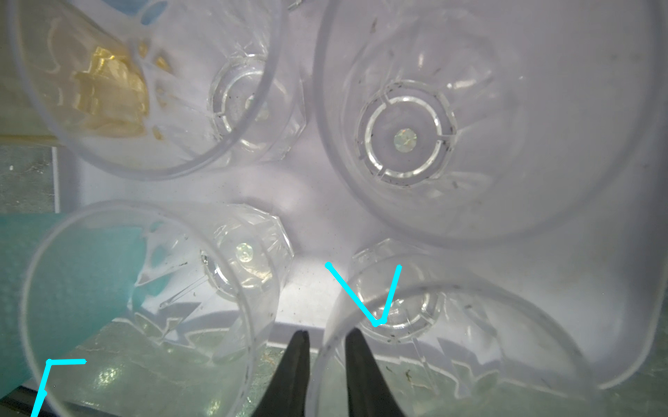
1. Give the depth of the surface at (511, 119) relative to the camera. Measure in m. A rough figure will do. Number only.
0.14
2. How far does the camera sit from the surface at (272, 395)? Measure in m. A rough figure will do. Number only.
0.06
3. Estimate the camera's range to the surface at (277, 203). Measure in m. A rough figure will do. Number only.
0.16
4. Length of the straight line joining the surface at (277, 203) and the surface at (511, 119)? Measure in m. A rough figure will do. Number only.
0.15
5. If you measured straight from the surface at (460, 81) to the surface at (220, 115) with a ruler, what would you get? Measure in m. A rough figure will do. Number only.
0.15
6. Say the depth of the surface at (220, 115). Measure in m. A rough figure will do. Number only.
0.16
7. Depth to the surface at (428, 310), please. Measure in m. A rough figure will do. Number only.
0.15
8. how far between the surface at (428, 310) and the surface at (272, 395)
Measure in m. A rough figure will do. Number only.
0.12
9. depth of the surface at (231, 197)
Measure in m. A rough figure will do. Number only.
0.16
